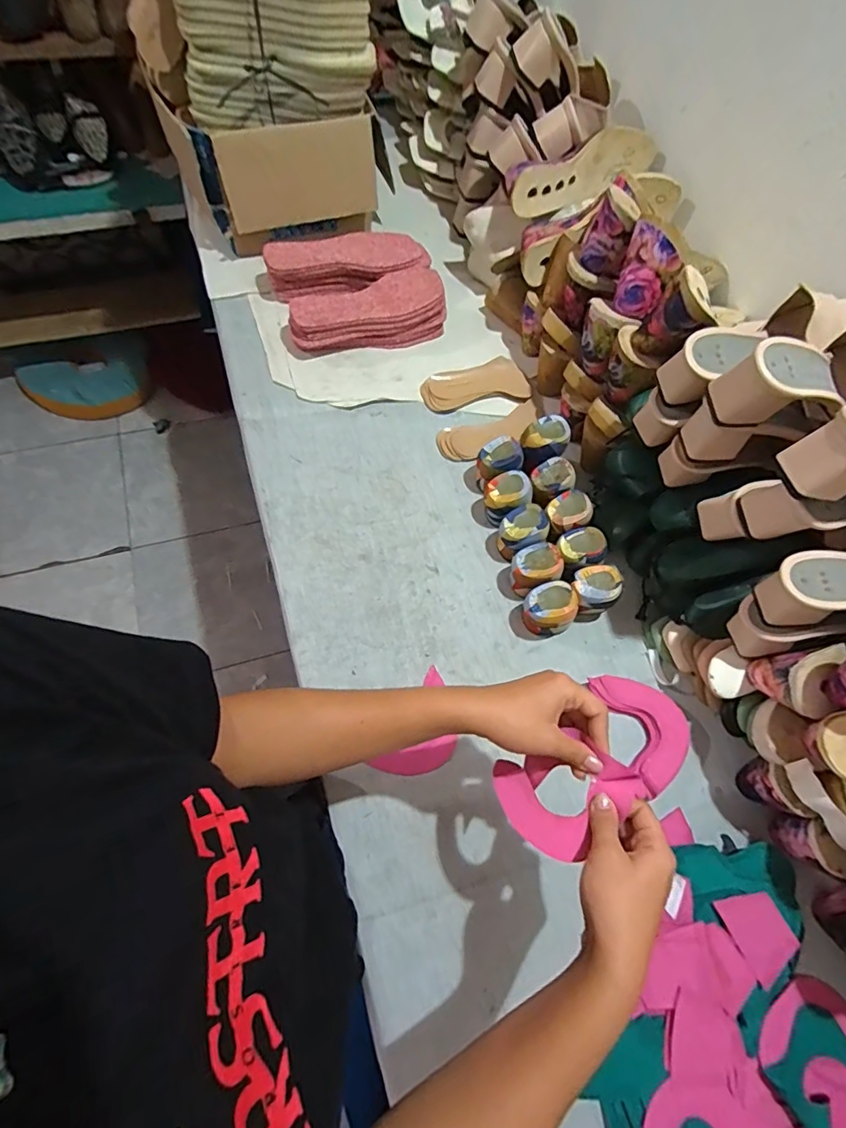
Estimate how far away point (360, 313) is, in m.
0.753
